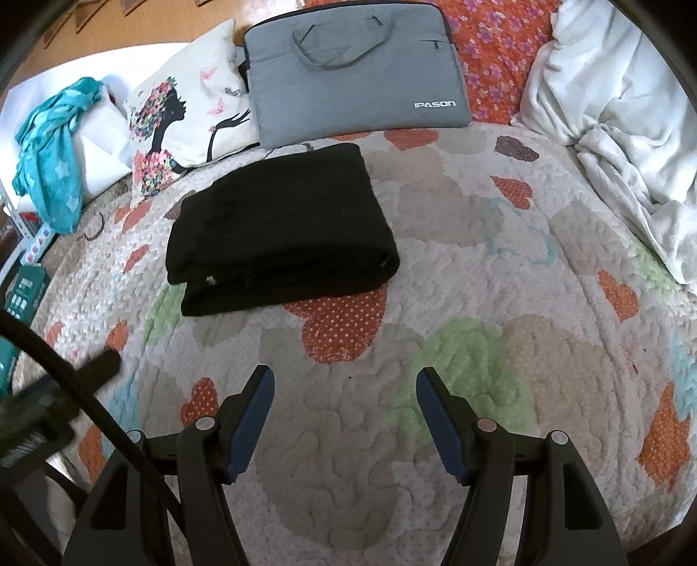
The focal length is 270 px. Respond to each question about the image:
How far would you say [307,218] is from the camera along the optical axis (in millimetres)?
187

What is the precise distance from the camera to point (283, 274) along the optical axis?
18.1cm

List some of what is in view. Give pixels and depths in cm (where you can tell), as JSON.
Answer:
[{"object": "white blanket", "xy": [619, 122]}, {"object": "orange floral cushion", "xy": [497, 52]}, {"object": "pillow", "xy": [187, 118], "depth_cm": 36.7}, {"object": "teal cloth", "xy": [52, 153]}, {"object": "grey bag", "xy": [355, 70], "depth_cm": 32.8}]

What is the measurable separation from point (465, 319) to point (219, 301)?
185mm

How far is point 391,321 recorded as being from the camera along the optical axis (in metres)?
0.178

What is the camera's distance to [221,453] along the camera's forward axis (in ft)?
0.206

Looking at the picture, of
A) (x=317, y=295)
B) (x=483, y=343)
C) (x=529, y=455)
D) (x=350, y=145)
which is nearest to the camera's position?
(x=529, y=455)

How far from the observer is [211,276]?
0.599 ft

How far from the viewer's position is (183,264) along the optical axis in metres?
0.185

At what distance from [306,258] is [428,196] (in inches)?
6.43

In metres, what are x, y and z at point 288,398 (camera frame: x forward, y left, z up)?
(0.155, 0.034, -0.061)

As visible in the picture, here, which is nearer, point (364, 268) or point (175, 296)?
point (364, 268)

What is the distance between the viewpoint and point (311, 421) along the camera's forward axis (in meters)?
0.143

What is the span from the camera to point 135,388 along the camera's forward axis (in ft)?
0.595

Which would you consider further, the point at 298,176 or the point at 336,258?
the point at 298,176

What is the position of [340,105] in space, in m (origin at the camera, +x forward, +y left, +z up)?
(0.363, 0.007, 0.326)

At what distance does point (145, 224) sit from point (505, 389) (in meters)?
0.576

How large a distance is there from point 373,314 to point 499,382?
0.095 m
